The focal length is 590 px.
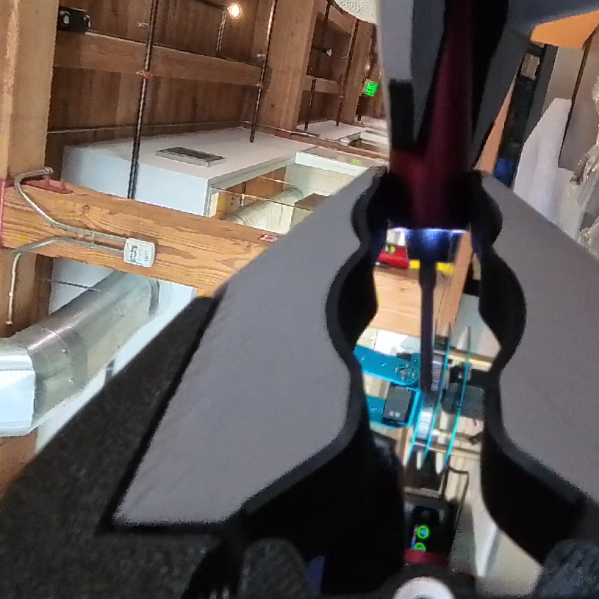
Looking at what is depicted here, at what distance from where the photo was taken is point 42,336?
3.329 meters

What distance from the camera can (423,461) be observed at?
1.543 feet

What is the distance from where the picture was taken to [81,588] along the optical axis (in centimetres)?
6.7

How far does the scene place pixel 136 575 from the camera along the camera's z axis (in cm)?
6.7

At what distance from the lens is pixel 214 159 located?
516.9cm

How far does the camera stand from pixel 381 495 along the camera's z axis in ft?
0.664
